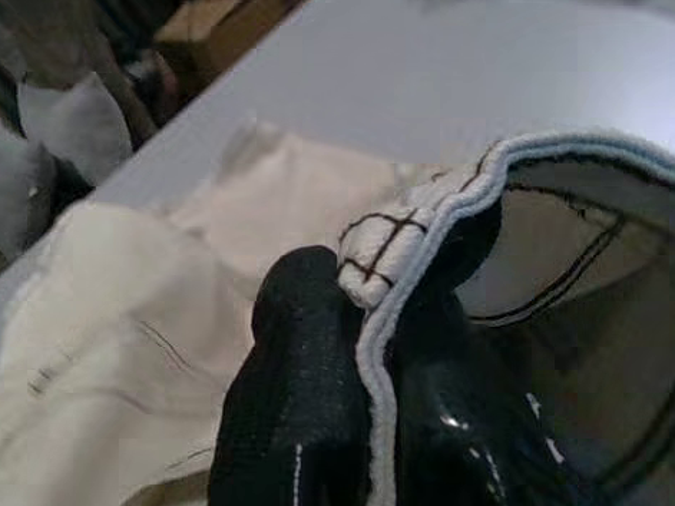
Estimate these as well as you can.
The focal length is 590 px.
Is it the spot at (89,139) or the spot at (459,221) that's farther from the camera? The spot at (89,139)
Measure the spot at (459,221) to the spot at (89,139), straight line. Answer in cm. 112.0 cm
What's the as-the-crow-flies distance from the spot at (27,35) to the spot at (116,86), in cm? 26.7 cm
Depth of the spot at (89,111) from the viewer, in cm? 104.6 cm
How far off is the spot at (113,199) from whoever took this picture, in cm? 51.7 cm
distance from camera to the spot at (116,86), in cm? 108.7 cm
